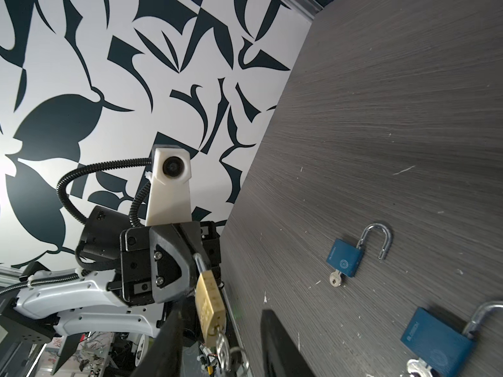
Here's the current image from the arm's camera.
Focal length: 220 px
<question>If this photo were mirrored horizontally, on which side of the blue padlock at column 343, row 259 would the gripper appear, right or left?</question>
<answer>right</answer>
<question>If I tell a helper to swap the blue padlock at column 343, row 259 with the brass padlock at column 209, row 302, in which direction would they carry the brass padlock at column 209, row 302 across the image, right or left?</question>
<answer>right</answer>
